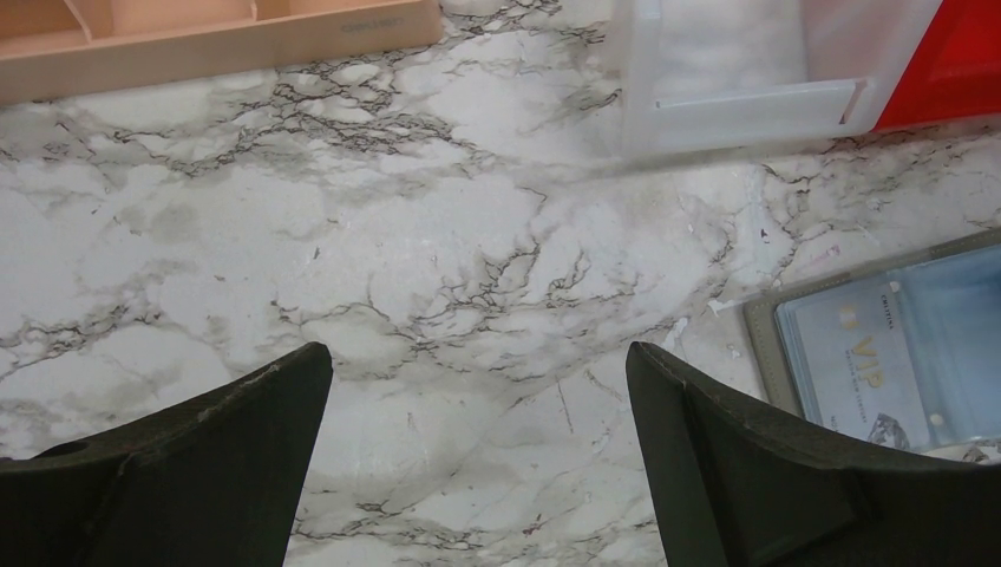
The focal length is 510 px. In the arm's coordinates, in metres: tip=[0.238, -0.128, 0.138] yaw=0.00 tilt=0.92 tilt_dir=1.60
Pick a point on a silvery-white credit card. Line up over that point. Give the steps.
Silvery-white credit card: pixel (839, 325)
Where the gripper would land: (496, 335)
Gap right in the picture ≈ 0.176 m
Gap up in the picture ≈ 0.006 m
Picture right, in the arm's axes = (cos(yaw), sin(yaw)) = (cos(0.00), sin(0.00)) = (1.000, 0.000)
Picture up, in the arm's axes = (-sin(yaw), cos(yaw)) = (0.000, 1.000)
Move = gap right * picture right + gap up * picture up = 0.176 * (1.000, 0.000) + 0.006 * (0.000, 1.000) = (0.176, 0.006) m
Target = tip + move = (0.238, -0.128) + (0.176, 0.006) = (0.414, -0.122) m
Distance to move = sqrt(0.176^2 + 0.006^2) = 0.176 m
Already lined up (within 0.02 m)? 0.176 >= 0.02, so no
